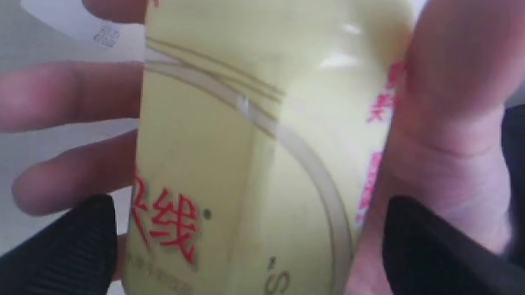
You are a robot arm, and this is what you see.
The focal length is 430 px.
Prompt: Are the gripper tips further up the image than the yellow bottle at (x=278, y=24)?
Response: No.

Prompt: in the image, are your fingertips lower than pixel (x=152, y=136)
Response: Yes.

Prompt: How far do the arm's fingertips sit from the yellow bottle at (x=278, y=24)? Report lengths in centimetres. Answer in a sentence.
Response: The distance separating the yellow bottle at (x=278, y=24) from the fingertips is 6 centimetres.

